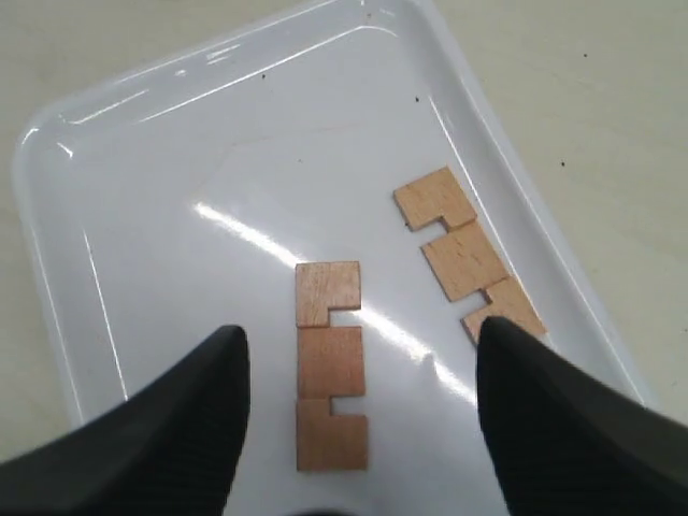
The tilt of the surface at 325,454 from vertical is 89 degrees.
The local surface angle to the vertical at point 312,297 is 88 degrees.
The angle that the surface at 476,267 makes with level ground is 1 degree.
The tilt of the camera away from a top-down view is 14 degrees.
